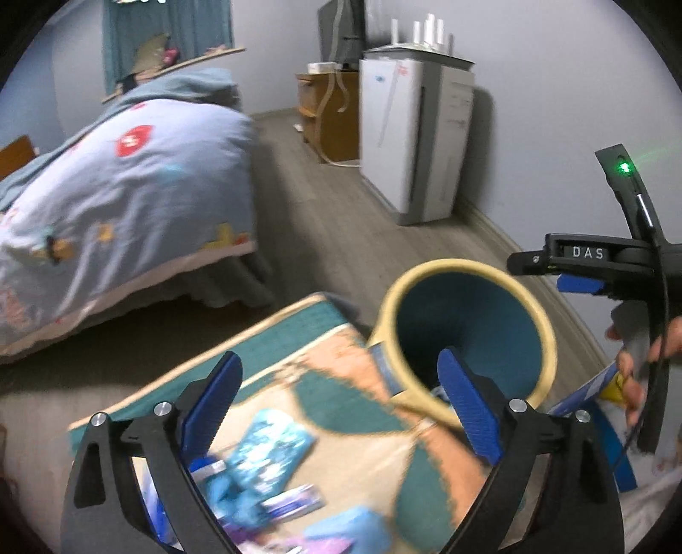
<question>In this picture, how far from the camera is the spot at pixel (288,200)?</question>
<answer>Roughly 102.2 centimetres</answer>
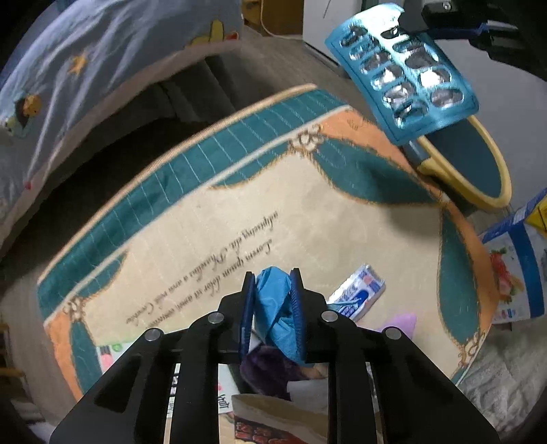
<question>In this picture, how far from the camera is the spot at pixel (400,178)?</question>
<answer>Roughly 18.7 centimetres</answer>
